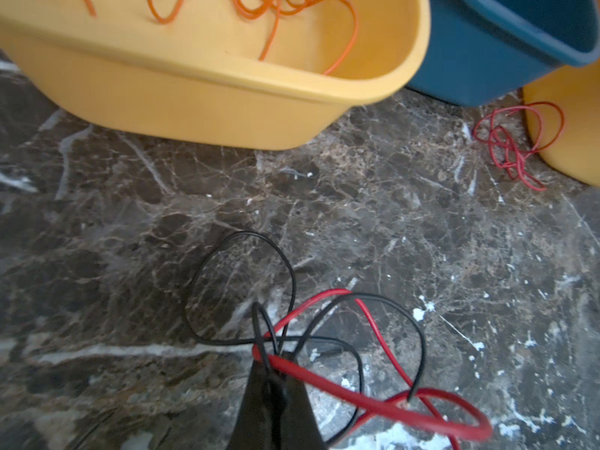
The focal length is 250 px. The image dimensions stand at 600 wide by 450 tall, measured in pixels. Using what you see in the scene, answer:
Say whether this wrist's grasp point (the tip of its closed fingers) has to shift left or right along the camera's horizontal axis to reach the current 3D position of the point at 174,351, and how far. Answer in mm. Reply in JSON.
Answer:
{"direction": "left", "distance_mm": 42}

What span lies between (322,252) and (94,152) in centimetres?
11.8

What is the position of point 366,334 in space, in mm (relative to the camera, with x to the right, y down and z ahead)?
(36, 57, 146)

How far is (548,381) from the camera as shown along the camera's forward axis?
0.689 ft

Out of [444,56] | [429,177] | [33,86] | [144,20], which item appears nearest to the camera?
[33,86]

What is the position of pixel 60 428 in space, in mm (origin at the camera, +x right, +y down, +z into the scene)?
(-87, 69, 82)

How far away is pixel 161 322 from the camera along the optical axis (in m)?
0.101

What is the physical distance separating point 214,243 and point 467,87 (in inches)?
7.67

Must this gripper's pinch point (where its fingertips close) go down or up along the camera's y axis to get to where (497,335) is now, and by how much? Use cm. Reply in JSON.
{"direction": "down", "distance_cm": 2.2}

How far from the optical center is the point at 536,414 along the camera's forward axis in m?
0.198

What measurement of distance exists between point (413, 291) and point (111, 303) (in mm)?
163

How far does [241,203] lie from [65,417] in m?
0.103

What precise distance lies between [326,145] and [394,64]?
63mm

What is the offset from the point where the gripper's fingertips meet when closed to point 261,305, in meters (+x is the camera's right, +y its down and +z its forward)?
(-0.008, -0.014, 0.028)

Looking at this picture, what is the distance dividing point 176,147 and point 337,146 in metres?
0.094

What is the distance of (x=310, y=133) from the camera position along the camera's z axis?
0.392ft

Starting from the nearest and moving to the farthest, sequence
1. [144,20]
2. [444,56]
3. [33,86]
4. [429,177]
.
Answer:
[33,86]
[144,20]
[444,56]
[429,177]

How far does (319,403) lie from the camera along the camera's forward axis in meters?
0.127

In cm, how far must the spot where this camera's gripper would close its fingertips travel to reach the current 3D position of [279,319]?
3.2

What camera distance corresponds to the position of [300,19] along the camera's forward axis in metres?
0.155

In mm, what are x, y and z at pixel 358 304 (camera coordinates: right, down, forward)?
(32, 42, 147)

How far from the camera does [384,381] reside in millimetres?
146

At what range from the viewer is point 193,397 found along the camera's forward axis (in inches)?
4.04

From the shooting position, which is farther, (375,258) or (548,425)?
(548,425)

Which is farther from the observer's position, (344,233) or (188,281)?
(344,233)

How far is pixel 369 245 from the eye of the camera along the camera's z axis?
15.8cm

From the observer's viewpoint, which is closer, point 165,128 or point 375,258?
point 165,128
